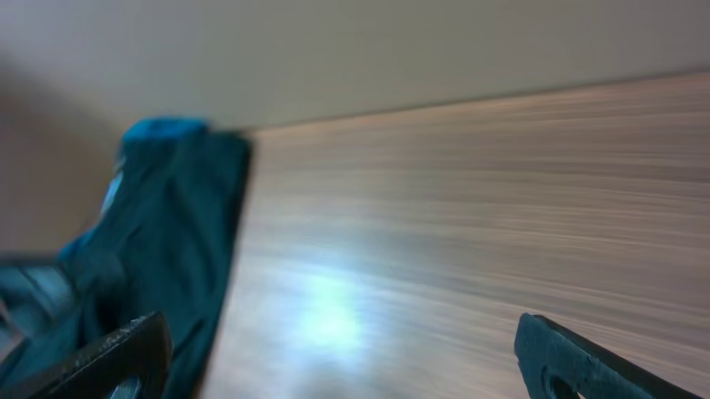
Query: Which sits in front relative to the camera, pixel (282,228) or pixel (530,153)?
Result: Pixel (530,153)
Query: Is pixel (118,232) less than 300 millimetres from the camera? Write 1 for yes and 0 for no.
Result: 0
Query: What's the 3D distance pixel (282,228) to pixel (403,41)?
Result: 279 millimetres
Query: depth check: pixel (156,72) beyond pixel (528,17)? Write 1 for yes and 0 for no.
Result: 1
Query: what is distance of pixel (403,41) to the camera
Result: 381 millimetres
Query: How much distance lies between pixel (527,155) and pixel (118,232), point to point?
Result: 658 millimetres
